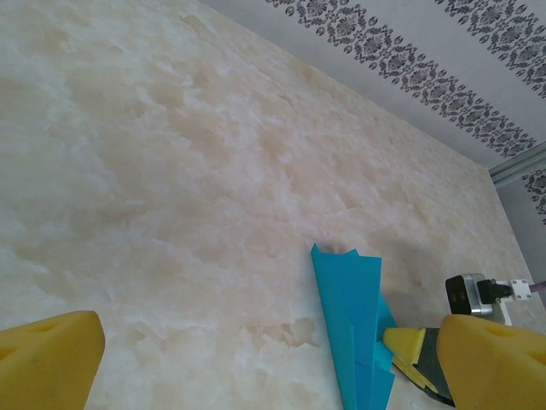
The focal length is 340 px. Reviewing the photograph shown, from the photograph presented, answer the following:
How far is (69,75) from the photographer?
30.4 centimetres

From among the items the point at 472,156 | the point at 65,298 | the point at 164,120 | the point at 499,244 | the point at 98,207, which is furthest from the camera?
the point at 472,156

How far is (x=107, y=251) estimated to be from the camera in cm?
25.6

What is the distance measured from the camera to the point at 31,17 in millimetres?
310

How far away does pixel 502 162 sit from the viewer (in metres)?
0.815

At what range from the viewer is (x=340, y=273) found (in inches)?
12.91

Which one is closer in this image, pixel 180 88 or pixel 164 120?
pixel 164 120

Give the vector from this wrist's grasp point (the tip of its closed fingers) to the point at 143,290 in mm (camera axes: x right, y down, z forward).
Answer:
(-96, 30, 164)

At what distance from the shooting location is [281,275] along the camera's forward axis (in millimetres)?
334

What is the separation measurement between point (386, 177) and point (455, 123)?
304 millimetres

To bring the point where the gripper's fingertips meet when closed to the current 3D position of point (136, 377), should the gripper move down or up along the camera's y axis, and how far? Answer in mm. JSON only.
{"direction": "down", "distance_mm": 83}

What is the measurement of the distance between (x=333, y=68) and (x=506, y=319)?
1.485ft

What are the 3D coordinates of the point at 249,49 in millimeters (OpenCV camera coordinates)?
(-26, -227, 480)

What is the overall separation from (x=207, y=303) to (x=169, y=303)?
32 mm

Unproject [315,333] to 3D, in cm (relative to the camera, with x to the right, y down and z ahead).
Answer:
(4.6, 12.2, 32.5)

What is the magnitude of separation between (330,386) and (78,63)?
0.384 metres

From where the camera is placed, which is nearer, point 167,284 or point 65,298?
point 65,298

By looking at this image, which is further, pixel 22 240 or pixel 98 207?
pixel 98 207

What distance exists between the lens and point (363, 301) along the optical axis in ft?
1.003

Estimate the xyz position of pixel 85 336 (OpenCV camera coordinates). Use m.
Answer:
(-0.048, 0.034, 0.087)

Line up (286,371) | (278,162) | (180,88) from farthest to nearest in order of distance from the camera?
1. (278,162)
2. (180,88)
3. (286,371)

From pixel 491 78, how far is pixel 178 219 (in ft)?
2.084

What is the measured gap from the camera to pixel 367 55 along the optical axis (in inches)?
22.54

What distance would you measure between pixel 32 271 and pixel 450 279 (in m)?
0.384

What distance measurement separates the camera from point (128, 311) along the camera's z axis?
245mm

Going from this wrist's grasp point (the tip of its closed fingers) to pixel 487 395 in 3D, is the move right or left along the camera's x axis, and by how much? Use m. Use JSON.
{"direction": "right", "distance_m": 0.049}

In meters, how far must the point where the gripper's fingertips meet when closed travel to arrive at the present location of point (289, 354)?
0.230
